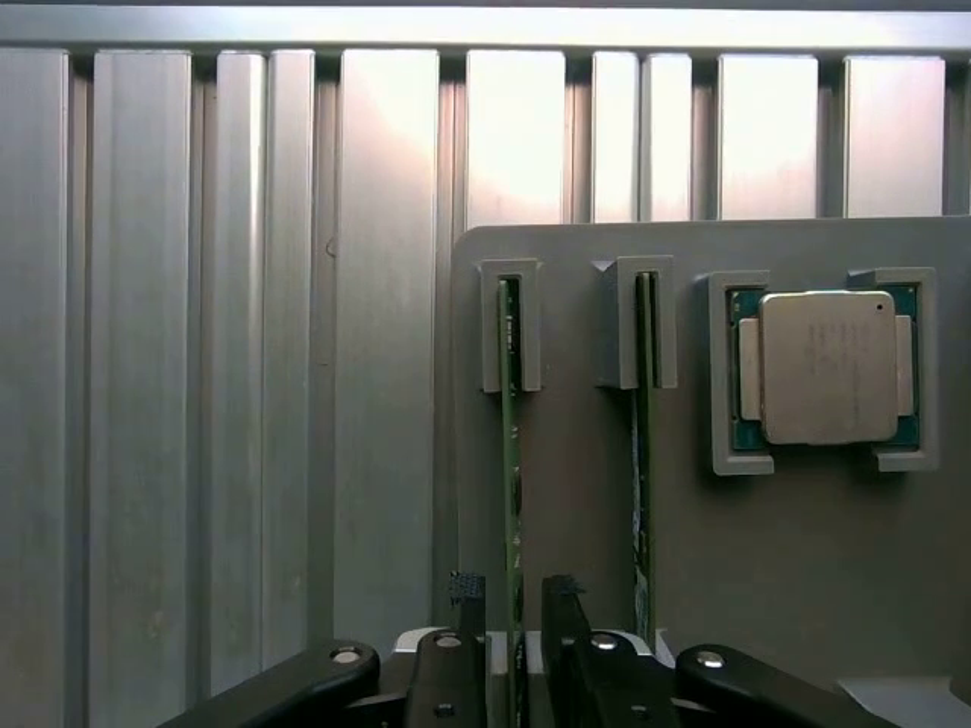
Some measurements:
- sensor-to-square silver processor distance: 17 cm
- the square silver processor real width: 4 cm
